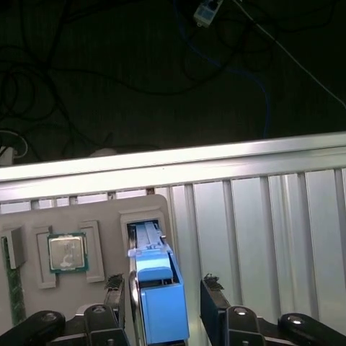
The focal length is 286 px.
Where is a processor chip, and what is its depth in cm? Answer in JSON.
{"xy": [67, 252], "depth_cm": 27.1}
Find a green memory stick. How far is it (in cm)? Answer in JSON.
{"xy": [16, 289], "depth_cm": 27.1}
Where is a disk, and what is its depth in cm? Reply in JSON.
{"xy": [158, 291], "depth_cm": 13.4}
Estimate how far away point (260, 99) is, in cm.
111.1
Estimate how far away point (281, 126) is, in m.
1.116
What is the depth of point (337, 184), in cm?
29.6
